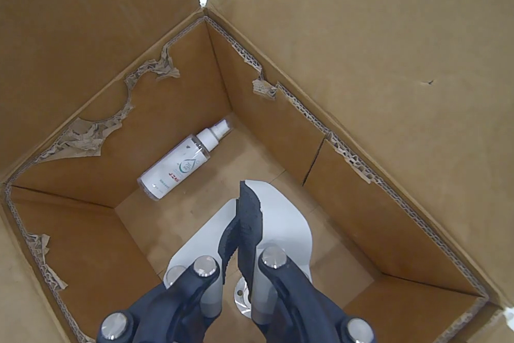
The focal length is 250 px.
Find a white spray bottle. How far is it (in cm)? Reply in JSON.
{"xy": [191, 154], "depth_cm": 31.4}
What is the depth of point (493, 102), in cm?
11.1
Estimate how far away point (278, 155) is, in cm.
31.3
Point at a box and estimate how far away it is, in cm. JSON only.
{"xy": [401, 88], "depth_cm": 13.5}
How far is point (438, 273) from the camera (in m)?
0.169
